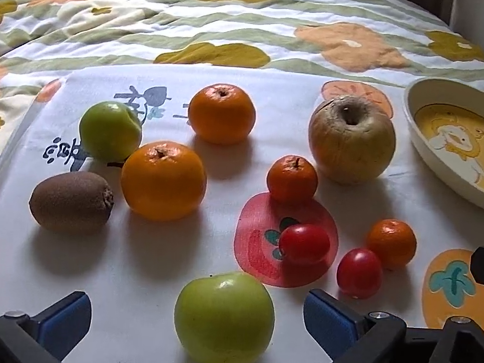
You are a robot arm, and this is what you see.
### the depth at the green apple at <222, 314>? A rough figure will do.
Maybe 18 centimeters.

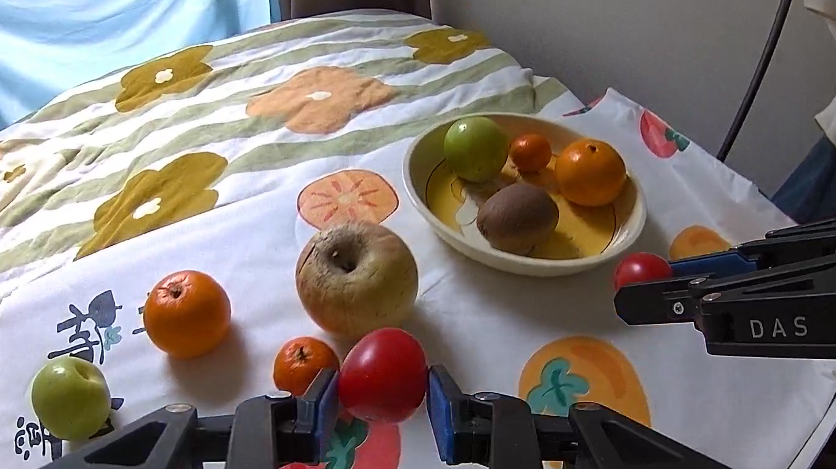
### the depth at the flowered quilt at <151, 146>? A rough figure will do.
Maybe 79 centimeters.

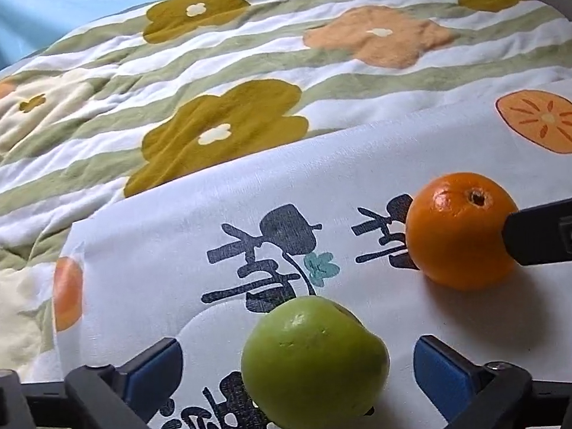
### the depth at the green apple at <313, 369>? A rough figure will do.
Maybe 14 centimeters.

